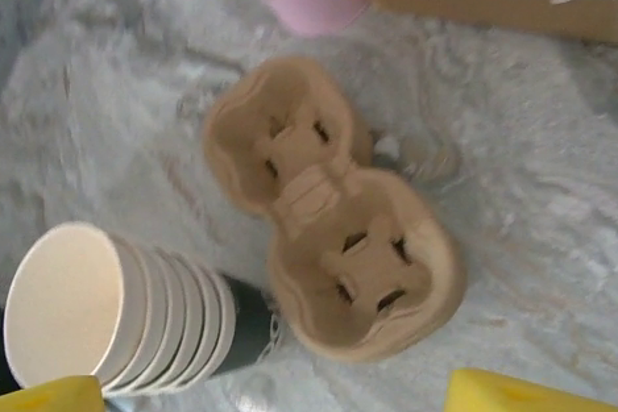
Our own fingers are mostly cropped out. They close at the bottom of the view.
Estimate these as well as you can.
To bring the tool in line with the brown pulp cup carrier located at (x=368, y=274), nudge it right.
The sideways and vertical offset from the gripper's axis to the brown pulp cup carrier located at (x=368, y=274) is 66 millimeters to the right and 119 millimeters down.
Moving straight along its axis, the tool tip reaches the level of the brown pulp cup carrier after 222 millimeters.
